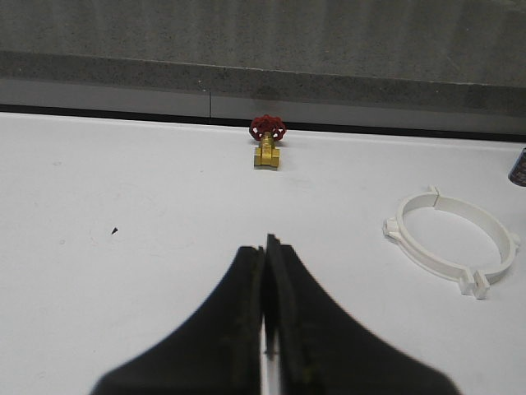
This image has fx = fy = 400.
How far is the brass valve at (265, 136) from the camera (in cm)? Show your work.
Actual size: about 7.4 cm
Endpoints: (259, 166), (270, 116)
Size in the image = sqrt((270 - 259)^2 + (166 - 116)^2) = 51 px
Depth = focal length * actual size / size in the image = 400 * 7.4 / 51 = 58.0 cm
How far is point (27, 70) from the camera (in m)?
0.56
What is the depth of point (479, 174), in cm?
57.0
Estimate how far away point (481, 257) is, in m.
0.45
